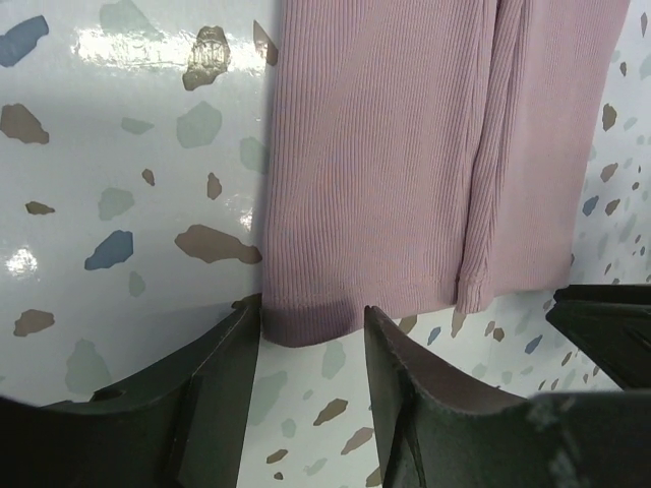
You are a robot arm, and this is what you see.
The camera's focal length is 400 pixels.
Need the left-right offset of the pink cloth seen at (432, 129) wrt the fingertips. Tell me briefly.
Should be 5.2 cm right.
From the tips of the fingers, how far forward along the approach axis is the pink cloth? Tell me briefly.
Roughly 6.9 cm.
